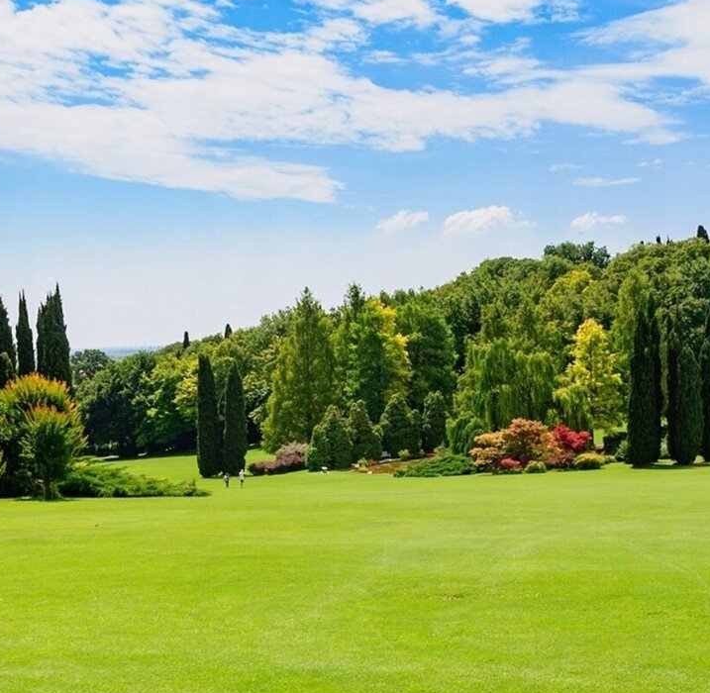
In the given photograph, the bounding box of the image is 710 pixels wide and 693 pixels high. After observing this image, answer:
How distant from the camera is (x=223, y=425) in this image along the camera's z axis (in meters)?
54.9

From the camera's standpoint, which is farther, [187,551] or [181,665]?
[187,551]

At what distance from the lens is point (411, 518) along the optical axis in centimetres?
2222

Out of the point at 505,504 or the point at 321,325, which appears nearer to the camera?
the point at 505,504

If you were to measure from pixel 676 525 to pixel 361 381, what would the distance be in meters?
42.5

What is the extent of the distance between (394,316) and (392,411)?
967 cm

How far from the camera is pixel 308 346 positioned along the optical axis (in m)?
61.0

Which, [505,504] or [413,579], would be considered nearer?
[413,579]

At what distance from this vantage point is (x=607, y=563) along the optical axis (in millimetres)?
14725

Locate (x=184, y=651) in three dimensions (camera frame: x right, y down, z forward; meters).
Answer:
(-1.77, 3.18, 10.11)

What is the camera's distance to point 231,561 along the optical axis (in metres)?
15.6

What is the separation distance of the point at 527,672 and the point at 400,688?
128 cm

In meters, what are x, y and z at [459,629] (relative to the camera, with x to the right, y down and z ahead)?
(1.18, 3.18, 10.86)

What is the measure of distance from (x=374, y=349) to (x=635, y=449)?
21681 mm

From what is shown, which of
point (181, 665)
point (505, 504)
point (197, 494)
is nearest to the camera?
point (181, 665)

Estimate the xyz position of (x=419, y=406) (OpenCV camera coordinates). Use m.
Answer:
(4.26, 3.97, 64.05)

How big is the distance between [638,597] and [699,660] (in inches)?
111

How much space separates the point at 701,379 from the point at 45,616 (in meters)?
38.2

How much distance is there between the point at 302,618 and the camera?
37.6 ft

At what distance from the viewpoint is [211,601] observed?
1262 cm

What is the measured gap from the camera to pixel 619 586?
1286 centimetres

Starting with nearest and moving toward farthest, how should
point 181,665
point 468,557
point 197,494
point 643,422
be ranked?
point 181,665 < point 468,557 < point 197,494 < point 643,422

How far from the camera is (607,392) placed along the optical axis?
54.1 m
